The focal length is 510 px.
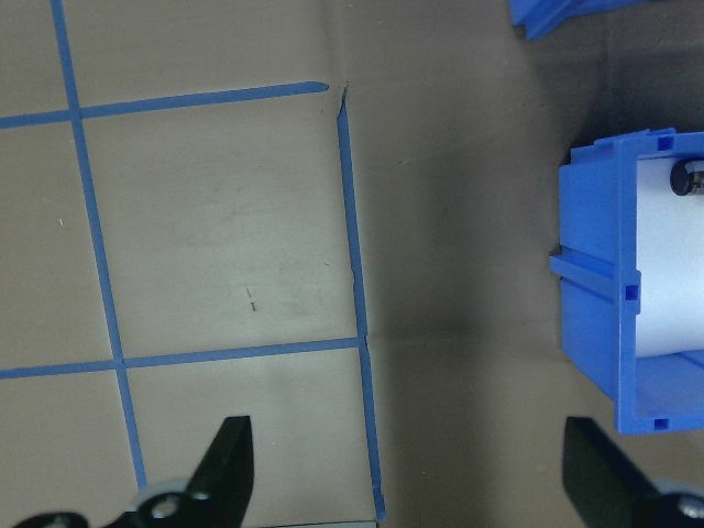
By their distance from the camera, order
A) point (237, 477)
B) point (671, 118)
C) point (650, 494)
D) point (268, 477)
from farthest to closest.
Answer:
point (268, 477) → point (671, 118) → point (237, 477) → point (650, 494)

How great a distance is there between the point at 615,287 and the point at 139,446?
45.6 cm

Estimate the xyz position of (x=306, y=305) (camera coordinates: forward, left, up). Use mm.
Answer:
(478, 47, -38)

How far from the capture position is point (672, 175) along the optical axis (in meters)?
0.438

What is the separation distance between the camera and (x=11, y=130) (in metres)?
0.458

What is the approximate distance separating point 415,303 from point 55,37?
15.63 inches

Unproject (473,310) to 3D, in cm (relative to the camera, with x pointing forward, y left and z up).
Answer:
(47.5, -10.9, -4.3)

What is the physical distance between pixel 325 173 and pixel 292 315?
13.6cm

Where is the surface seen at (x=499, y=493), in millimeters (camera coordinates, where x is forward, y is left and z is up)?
(505, -142, -227)

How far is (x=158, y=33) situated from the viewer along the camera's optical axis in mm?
442

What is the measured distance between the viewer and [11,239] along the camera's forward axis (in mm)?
475

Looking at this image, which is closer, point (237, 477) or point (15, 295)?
point (237, 477)

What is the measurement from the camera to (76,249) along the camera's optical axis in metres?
0.475

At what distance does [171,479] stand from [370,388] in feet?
0.727

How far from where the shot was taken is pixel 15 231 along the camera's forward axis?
47.4 cm

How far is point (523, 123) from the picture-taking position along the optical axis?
44.6cm

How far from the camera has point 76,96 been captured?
1.484 ft

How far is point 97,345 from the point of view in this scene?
1.607 ft

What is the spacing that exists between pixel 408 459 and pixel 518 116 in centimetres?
33.9

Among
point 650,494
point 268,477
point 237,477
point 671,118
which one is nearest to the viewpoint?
point 650,494

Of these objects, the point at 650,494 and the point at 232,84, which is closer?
the point at 650,494

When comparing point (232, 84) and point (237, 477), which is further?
point (232, 84)

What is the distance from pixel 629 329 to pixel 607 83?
22.2cm
